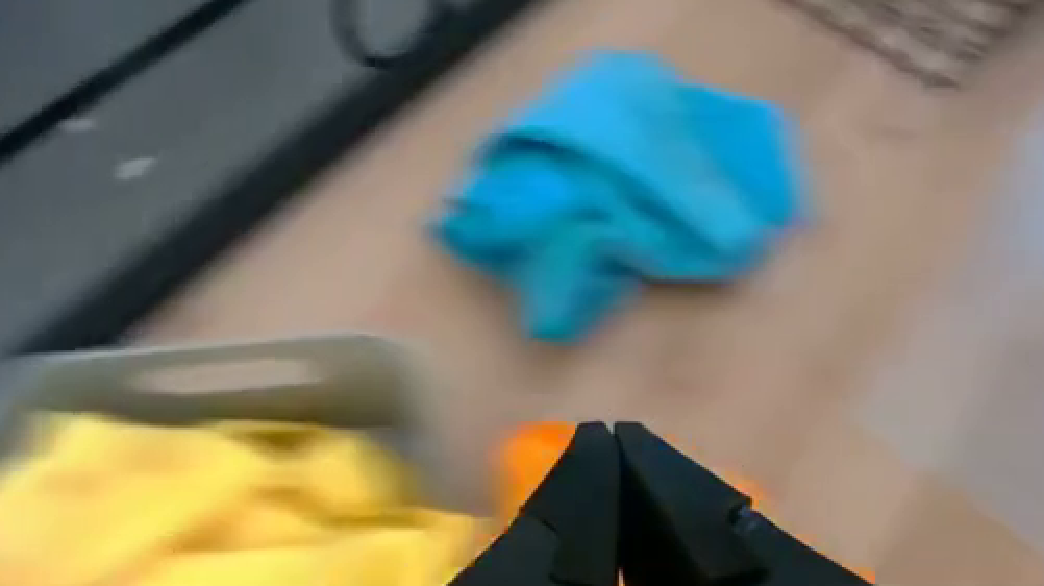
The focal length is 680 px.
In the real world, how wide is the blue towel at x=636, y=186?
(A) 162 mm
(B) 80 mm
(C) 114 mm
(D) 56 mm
(C)
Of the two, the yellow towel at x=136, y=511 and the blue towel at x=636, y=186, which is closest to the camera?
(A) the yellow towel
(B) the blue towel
(A)
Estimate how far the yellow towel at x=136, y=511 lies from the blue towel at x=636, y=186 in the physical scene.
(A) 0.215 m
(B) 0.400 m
(A)
